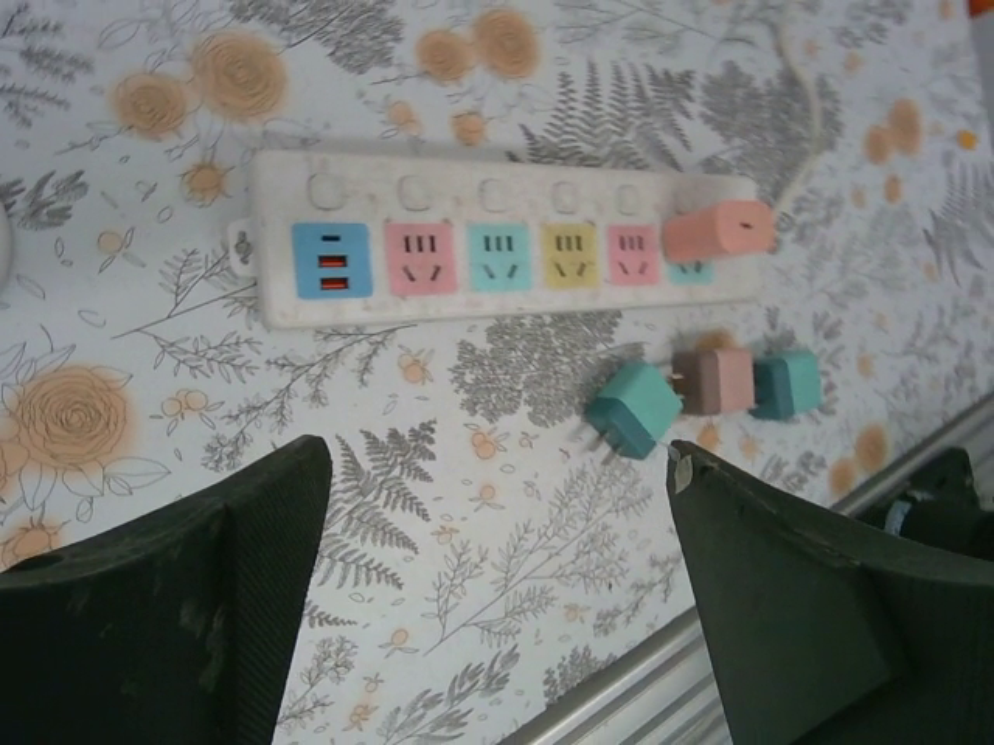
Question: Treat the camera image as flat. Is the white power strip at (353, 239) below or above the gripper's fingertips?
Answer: Above

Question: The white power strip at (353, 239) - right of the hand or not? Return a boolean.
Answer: False

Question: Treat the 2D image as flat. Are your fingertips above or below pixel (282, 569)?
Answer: Above

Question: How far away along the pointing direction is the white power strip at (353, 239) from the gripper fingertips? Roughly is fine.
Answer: Approx. 14 centimetres

